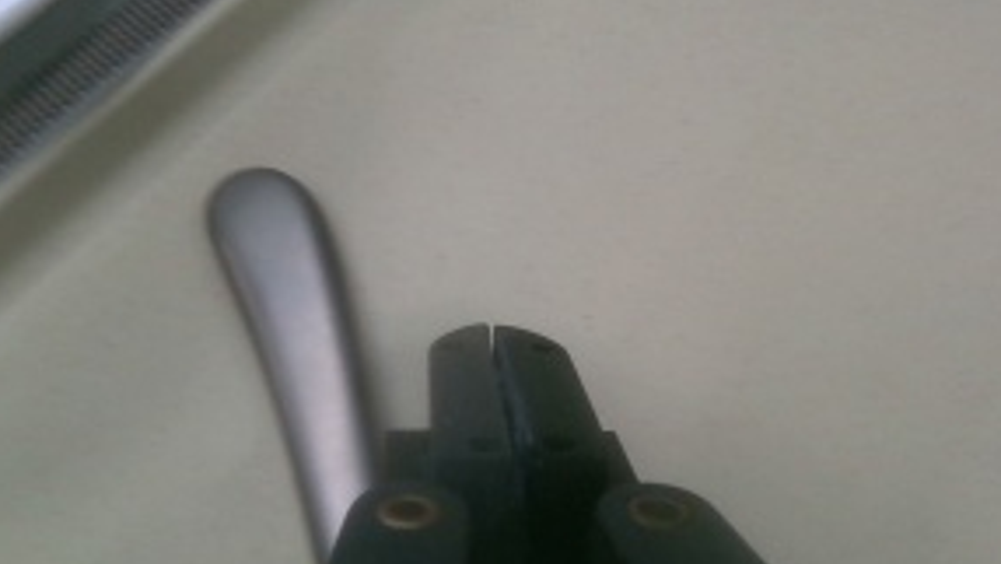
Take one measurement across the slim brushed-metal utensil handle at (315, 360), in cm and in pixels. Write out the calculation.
Physical size ≈ 1.6 cm
Endpoints: (262, 378), (359, 346)
Size in pixels = √((359 - 262)² + (378 - 346)²) = 102 px
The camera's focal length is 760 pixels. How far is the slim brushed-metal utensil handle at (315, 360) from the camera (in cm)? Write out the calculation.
Distance from the camera = focal length × physical size / size in pixels = 760 × 1.6 / 102 = 11.9 cm
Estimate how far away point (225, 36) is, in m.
0.131
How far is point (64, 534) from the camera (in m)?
0.110
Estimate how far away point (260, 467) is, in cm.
11.3
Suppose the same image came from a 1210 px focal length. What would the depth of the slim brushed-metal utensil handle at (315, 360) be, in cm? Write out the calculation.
Distance from the camera = focal length × physical size / size in pixels = 1210 × 1.6 / 102 = 19.0 cm
